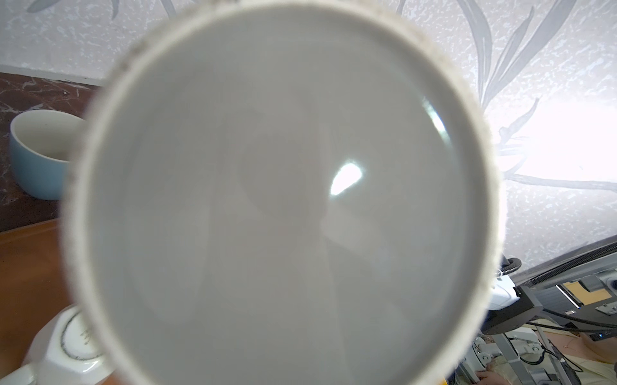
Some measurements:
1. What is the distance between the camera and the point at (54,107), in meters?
0.396
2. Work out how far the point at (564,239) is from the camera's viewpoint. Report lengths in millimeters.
551
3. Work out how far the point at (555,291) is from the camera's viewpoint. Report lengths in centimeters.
56.3
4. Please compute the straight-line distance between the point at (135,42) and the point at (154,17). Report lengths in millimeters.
73
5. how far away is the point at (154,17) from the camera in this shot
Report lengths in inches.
19.5
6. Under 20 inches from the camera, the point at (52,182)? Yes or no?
yes
